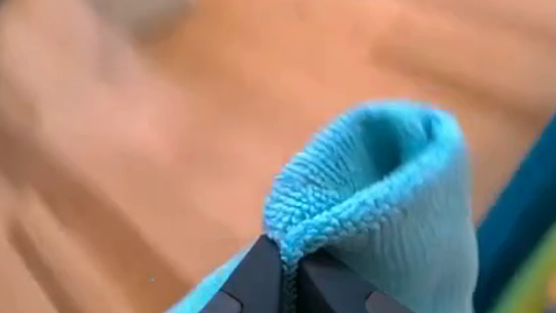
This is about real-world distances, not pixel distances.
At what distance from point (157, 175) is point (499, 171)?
0.215m

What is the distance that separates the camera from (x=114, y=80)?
355 millimetres

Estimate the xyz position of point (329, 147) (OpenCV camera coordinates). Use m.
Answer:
(0.013, -0.002, 0.111)

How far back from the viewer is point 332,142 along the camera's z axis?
0.111 metres

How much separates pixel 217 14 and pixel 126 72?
90 mm

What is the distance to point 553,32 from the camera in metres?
0.245

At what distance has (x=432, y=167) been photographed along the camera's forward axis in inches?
3.92

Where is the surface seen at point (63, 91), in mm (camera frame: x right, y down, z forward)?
(-192, -58, 374)

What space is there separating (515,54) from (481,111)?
0.037m

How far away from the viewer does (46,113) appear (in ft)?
1.225

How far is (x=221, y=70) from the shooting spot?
31.7 centimetres

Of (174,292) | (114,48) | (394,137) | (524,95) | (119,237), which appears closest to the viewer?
(394,137)

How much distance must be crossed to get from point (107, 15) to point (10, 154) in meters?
0.154

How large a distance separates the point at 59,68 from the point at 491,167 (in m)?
0.357

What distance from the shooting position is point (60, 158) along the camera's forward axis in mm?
348

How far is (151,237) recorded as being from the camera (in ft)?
0.960

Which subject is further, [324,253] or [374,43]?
[374,43]

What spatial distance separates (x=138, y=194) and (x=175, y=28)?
138mm

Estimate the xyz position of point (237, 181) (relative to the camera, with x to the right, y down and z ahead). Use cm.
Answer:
(-2.7, 1.6, 28.3)

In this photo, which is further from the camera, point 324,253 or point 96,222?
point 96,222

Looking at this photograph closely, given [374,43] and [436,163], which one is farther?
[374,43]

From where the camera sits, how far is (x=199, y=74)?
0.324 metres

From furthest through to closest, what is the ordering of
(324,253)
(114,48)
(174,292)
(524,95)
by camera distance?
(114,48), (174,292), (524,95), (324,253)
